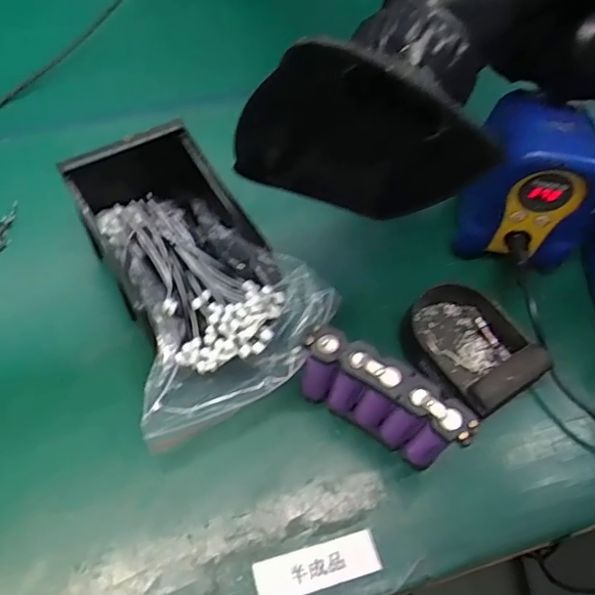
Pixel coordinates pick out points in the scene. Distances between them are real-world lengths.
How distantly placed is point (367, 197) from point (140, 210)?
19.7cm

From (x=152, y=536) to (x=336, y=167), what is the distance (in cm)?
27.2

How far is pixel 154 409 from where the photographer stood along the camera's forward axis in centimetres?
35.3

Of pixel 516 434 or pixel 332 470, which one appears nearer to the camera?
pixel 332 470

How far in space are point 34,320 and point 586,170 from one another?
427mm

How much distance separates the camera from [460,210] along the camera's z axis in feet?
1.662

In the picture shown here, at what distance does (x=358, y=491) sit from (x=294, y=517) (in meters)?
0.049

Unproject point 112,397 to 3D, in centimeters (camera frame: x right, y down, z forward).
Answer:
(-13.7, 7.4, 41.7)

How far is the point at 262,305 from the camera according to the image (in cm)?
39.3

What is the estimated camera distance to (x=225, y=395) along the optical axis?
14.38 inches

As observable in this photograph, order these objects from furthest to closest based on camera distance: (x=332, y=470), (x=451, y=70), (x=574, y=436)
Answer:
(x=574, y=436) > (x=332, y=470) > (x=451, y=70)

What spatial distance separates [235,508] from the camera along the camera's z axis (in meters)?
0.383

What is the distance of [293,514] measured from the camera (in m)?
0.384

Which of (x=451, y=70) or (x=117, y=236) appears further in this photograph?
(x=117, y=236)

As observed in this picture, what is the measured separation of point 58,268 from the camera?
0.465 m

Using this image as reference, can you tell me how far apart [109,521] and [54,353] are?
13.7 cm

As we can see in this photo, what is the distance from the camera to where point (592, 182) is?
17.03 inches

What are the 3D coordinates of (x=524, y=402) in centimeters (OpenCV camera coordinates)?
(18.0, 8.4, 46.2)

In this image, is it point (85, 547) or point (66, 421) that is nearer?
point (85, 547)

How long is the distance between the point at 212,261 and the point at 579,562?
0.699 m

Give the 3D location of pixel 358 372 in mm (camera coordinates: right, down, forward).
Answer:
(38, 47, 362)

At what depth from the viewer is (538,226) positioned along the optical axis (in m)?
0.475

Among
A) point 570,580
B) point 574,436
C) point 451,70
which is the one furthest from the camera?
point 570,580
